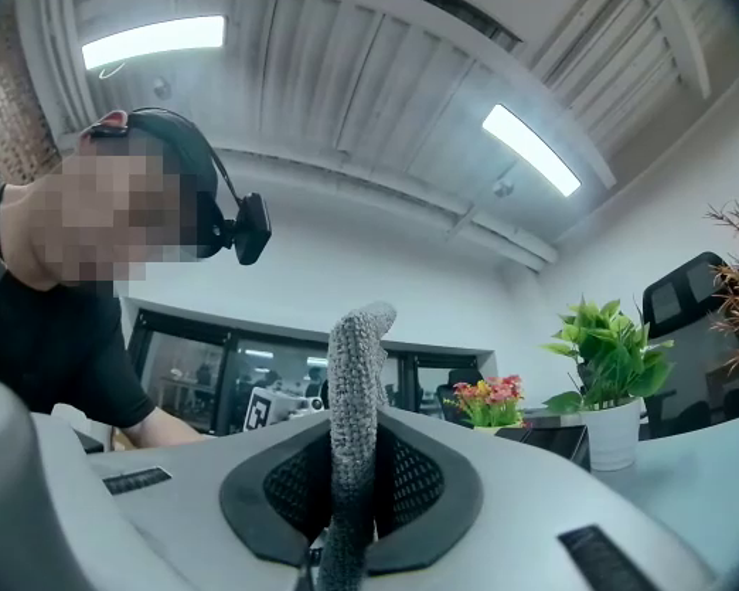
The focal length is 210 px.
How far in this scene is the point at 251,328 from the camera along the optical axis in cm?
176.9

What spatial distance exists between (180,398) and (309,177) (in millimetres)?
2395

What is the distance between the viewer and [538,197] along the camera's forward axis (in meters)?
2.028

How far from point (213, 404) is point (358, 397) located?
7.199 feet

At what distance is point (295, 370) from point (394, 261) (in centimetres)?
156.8

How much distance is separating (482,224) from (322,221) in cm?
176.4

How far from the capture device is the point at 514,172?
1.825m

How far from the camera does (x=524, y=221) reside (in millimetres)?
2341

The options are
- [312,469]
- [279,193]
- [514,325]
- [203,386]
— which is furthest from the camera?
[514,325]

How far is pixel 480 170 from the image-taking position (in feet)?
6.166

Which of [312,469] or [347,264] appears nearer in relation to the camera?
[312,469]

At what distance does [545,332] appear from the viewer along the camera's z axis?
2462 millimetres

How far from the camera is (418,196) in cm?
195.8

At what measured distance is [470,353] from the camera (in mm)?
2605

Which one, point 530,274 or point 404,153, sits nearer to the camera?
point 404,153

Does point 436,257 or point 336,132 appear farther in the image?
point 436,257

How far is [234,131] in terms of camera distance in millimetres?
1524

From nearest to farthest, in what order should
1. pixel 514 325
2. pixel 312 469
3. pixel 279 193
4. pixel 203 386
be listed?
pixel 312 469
pixel 203 386
pixel 279 193
pixel 514 325

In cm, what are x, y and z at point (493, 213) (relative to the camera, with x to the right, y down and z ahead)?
(144.7, -95.5, 222.4)

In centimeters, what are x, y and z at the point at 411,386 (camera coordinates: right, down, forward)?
(47.8, 102.6, 230.0)

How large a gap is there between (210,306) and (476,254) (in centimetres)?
336.0

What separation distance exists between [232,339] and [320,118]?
2140mm

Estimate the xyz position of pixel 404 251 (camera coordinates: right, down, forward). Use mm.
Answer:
(417, -526, 2520)
